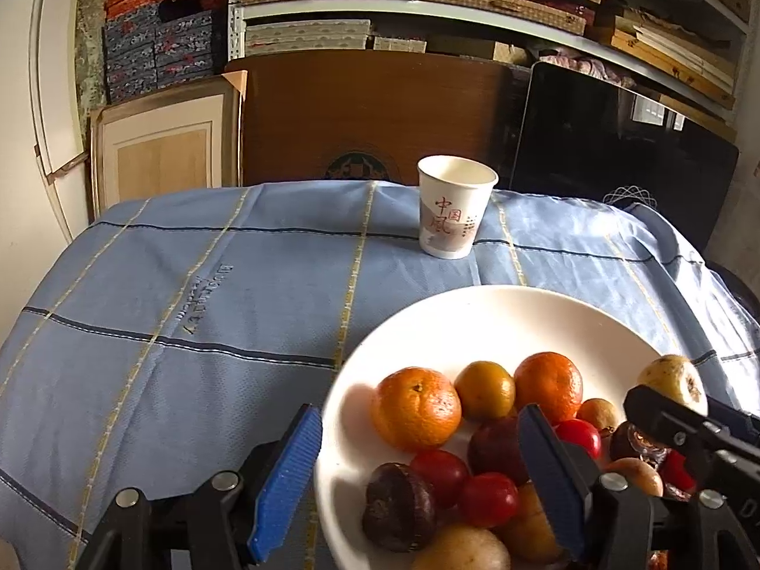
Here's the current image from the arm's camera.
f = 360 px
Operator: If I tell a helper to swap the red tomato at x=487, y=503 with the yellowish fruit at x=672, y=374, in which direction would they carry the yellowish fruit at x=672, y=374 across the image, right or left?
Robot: Left.
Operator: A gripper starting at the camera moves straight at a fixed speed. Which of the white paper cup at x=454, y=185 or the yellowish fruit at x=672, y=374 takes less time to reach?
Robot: The yellowish fruit.
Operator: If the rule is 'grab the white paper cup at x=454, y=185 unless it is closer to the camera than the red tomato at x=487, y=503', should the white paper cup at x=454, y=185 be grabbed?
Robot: Yes.
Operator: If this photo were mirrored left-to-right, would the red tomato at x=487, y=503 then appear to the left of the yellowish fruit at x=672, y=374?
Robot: No.
